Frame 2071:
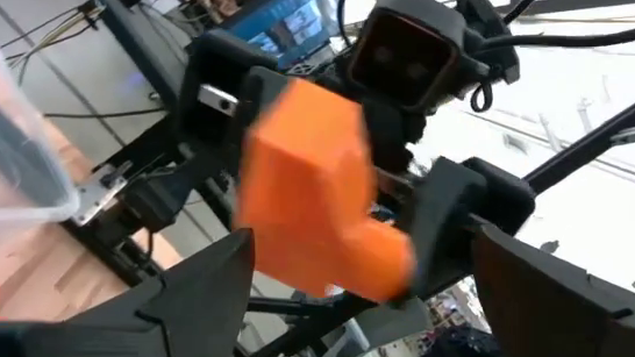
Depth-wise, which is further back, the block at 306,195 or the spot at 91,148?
The spot at 91,148.
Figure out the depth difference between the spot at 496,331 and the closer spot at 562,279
About 20 millimetres.
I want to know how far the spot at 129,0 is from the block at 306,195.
About 1107 millimetres.
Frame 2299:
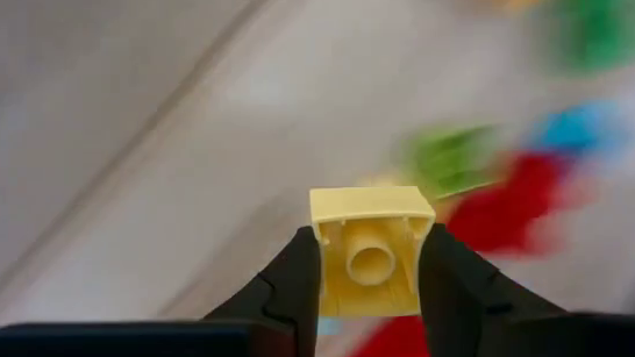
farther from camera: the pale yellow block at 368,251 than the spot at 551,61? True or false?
False.
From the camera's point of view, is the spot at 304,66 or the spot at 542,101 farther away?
The spot at 542,101.
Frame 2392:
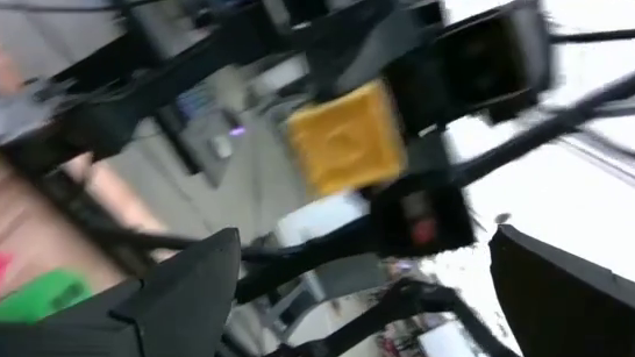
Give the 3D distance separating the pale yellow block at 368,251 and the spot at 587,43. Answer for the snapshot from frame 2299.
About 201 millimetres.
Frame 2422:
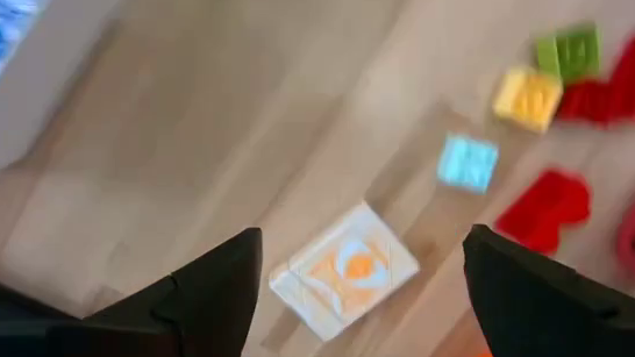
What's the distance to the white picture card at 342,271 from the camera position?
About 271 millimetres.
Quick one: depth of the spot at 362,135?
About 268 millimetres.
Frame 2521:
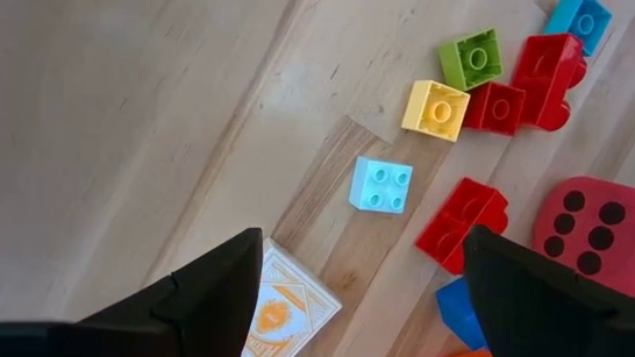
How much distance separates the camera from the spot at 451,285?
About 290 millimetres.
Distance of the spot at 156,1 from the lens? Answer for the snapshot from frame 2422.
About 236 millimetres.
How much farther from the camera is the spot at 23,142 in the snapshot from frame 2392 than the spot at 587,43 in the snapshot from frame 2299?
288 millimetres.
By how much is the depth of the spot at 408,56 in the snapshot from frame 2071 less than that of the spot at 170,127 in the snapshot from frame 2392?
758 millimetres.
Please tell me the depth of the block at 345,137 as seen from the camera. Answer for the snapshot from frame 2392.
About 127 millimetres.
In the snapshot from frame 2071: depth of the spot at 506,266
About 84 millimetres.
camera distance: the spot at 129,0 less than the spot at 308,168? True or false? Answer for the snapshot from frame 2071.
False.
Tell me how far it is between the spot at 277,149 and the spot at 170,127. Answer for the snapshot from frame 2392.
About 4440 millimetres.
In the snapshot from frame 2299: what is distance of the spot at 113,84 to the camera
About 140 millimetres.
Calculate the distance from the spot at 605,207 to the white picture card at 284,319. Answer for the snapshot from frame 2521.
About 233 millimetres.
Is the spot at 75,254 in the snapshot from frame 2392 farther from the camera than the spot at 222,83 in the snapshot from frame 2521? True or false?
True.
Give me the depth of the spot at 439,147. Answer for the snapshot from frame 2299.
About 174 millimetres.
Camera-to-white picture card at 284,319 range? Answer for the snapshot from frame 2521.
About 236 millimetres.
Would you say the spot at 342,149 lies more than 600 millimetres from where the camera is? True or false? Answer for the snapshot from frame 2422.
False.
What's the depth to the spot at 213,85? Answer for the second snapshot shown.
About 152 millimetres.
